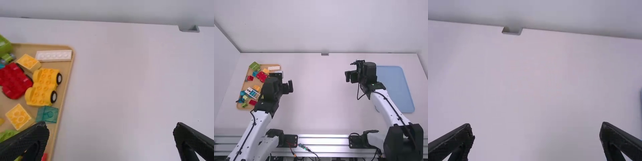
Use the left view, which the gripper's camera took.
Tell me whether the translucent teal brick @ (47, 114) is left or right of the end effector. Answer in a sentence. With the gripper as reference, the translucent teal brick @ (47, 114) sits to the left.
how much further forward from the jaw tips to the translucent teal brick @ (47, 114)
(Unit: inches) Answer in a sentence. The fingertips would draw even with the translucent teal brick @ (47, 114) after a forward move of 5.7 inches.
